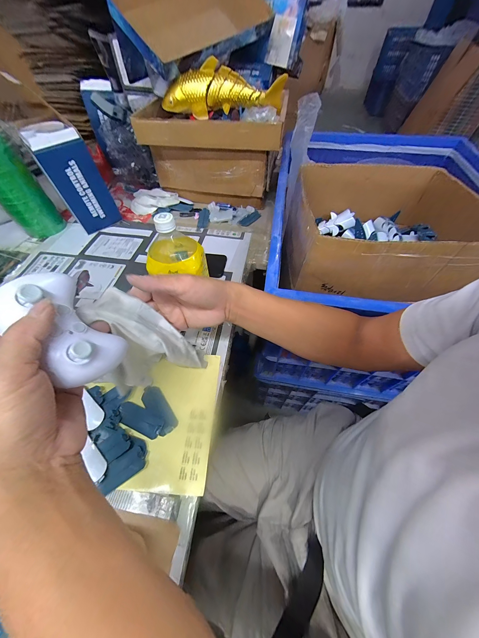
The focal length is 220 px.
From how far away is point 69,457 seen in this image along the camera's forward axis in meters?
0.173

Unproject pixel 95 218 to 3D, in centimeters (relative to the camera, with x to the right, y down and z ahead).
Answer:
(-40.4, -28.1, 62.6)

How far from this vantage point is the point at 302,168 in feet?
1.662

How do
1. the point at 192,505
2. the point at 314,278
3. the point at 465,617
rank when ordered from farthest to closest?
the point at 314,278 > the point at 192,505 > the point at 465,617

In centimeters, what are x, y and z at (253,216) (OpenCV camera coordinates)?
(4.5, -32.3, 70.1)

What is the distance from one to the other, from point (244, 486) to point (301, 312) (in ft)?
1.251

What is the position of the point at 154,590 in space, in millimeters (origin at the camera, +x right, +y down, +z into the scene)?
(-62, 199, 164)

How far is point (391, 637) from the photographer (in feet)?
0.575

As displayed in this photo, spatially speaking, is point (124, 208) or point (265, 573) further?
point (124, 208)

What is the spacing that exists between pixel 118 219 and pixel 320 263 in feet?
1.991

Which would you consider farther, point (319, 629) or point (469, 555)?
point (319, 629)

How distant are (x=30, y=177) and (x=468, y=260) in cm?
95.5

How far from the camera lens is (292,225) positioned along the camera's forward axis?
554 mm

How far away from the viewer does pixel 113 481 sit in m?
0.310

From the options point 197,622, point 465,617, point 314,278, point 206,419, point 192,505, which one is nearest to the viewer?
point 465,617

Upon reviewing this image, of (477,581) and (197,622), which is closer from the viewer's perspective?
(477,581)

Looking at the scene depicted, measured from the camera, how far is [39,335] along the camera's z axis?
0.557 feet

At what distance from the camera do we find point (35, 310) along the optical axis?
0.175 meters

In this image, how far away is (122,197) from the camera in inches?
30.22

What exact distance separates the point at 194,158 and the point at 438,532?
0.814 m

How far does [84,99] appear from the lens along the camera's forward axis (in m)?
0.711

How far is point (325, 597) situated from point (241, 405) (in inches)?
28.98

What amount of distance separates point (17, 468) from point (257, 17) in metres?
1.004
